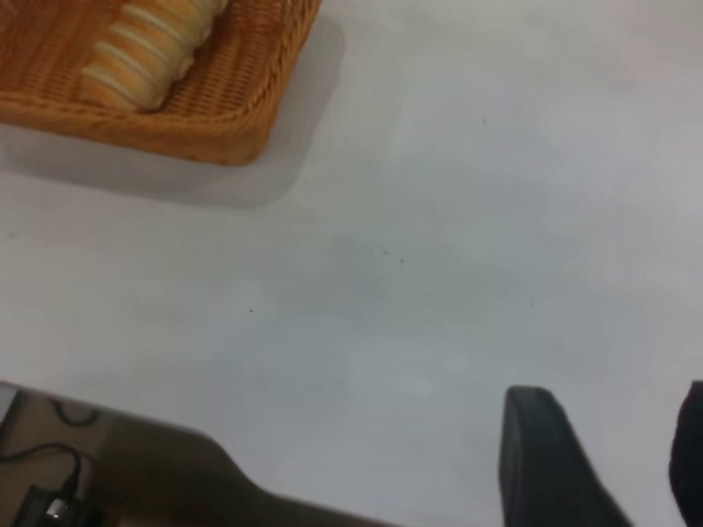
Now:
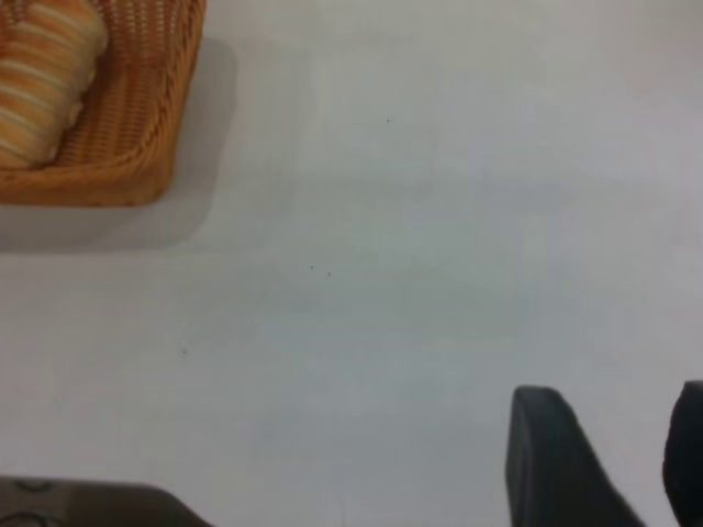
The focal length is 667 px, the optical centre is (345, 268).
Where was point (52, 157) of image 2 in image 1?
[158, 105]
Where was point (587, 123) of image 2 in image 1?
[693, 153]
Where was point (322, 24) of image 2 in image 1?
[436, 15]
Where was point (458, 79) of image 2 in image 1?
[566, 89]
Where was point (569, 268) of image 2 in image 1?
[651, 297]
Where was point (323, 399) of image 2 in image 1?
[379, 382]
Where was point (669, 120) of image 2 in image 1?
out of view
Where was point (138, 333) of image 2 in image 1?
[212, 287]
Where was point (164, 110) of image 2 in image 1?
[274, 75]
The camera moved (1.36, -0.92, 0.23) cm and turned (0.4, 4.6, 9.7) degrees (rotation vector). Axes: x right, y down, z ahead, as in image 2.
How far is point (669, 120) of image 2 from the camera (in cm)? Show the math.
In image 1: out of view, so can't triangulate
Depth ≈ 51.4 cm
